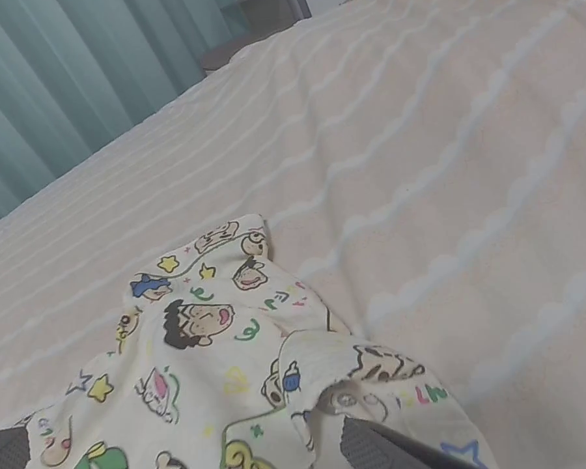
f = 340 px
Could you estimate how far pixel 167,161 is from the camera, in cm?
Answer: approx. 59.5 cm
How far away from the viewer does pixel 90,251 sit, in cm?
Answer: approx. 43.9 cm
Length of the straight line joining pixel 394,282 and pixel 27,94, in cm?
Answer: approx. 135.0 cm
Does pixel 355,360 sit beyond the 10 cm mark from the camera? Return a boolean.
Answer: true
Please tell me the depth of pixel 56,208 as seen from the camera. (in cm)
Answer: approx. 66.2 cm
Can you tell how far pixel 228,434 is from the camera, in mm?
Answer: approx. 174 mm
